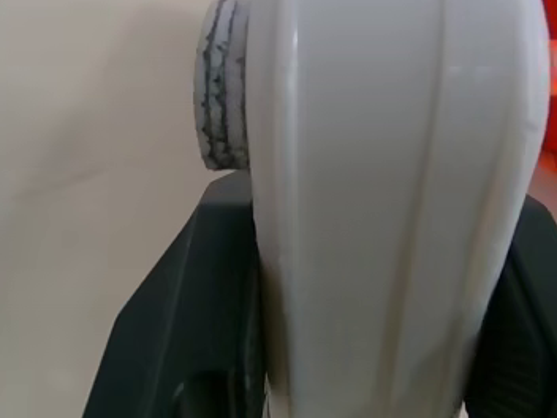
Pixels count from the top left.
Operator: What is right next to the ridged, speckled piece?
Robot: The ridged, speckled piece is next to a smooth, glossy white object.
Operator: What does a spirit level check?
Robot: A spirit level checks whether a surface is level or plumb.
Operator: Next, the distance between the point at (364, 285) and the spot at (382, 127). Reply in plain English.
Robot: distance from the point at (364, 285) to the spot at (382, 127) is roughly 0.7 inches
Operator: Which is nearer to us in this shot, the point at (65, 133) or the point at (364, 285)? Reply in plain English.
Robot: Checking the point at (65, 133) against the point at (364, 285), the one with less depth is the point at (364, 285).
Operator: Camera-to-spot at (382, 127) range? Reply in plain English.
Robot: The distance between the lens and the spot at (382, 127) is 2.3 inches.
Operator: Give the depth of the point at (317, 108) relative to the camera. Reply in plain English.
Robot: The estimated depth of the point at (317, 108) from the camera is 2.3 inches.
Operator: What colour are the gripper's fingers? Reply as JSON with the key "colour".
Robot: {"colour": "black"}
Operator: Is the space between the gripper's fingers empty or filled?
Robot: The space between the gripper's fingers is filled by an object.
